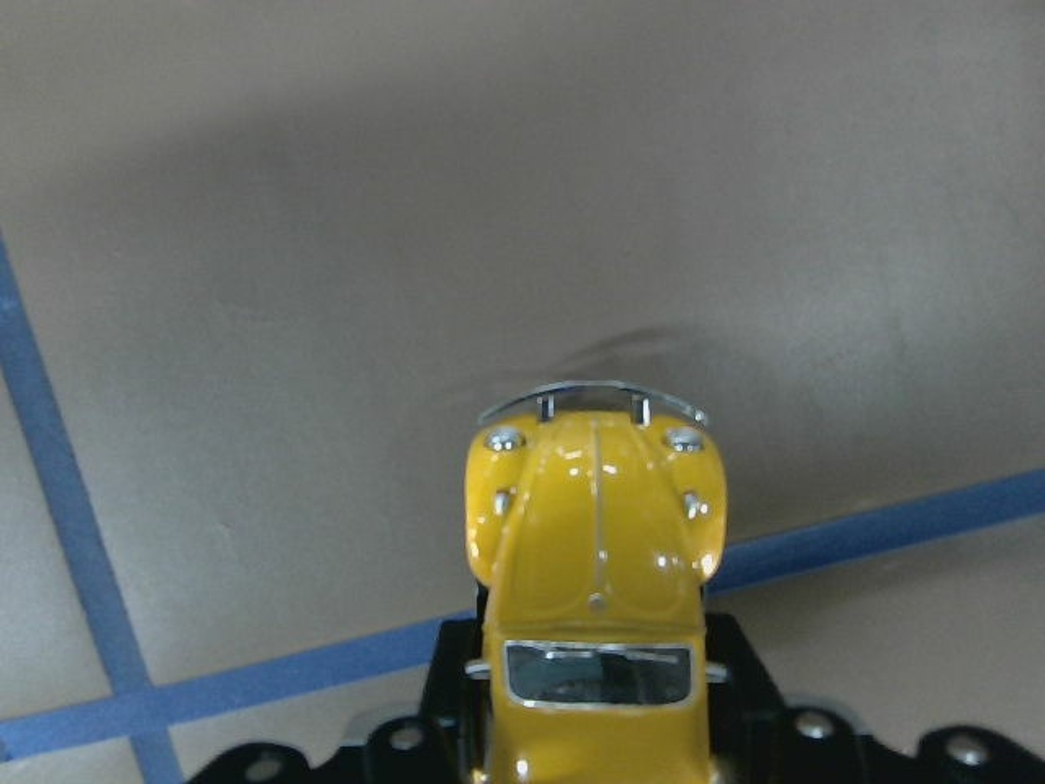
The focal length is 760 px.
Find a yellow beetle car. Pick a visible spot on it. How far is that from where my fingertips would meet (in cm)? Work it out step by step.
Where the fingertips would meet: at (585, 666), depth ≈ 16.0 cm
Yellow beetle car: at (596, 481), depth ≈ 13.3 cm
Forward = object depth - fingertip depth = 13.3 - 16.0 = -2.7 cm
Right of the fingertips ≈ 0.0 cm
Down from the fingertips ≈ -4.2 cm
Total distance = √(forward² + right² + down²) = √((-2.7)² + 0.0² + (-4.2)²) = 5.0 cm
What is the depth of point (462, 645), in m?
0.143
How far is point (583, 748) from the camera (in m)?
0.119
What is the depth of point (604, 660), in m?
0.124
